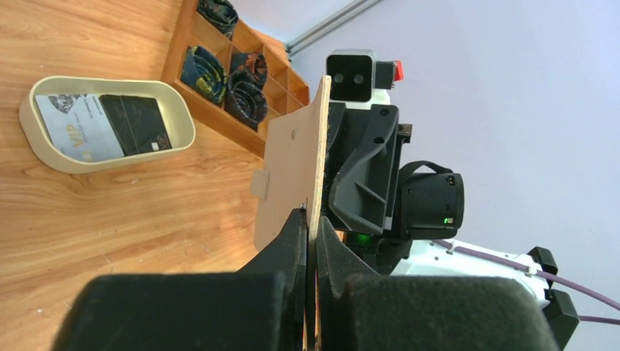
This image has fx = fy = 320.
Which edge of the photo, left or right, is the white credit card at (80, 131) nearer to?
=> left
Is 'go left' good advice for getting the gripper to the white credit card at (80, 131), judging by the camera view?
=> yes
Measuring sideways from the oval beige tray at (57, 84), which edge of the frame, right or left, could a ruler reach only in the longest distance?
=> right
